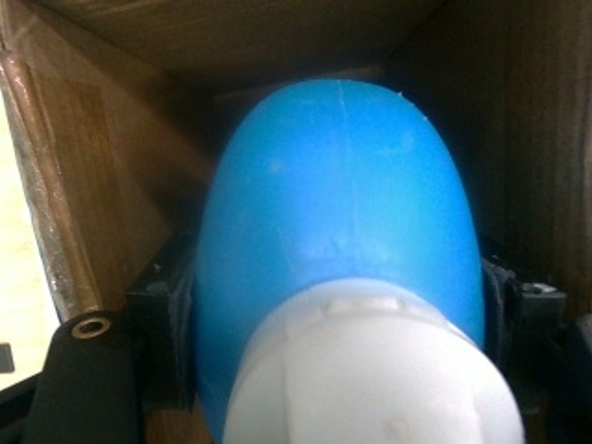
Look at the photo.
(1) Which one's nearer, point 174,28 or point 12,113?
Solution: I'd say point 12,113.
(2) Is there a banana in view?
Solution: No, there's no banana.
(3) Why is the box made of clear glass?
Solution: It's not glass; it looks like brown cardboard.
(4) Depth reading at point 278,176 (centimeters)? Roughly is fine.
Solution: Roughly 7 cm from the viewpoint.
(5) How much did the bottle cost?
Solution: The photo can't show what the bottle cost.
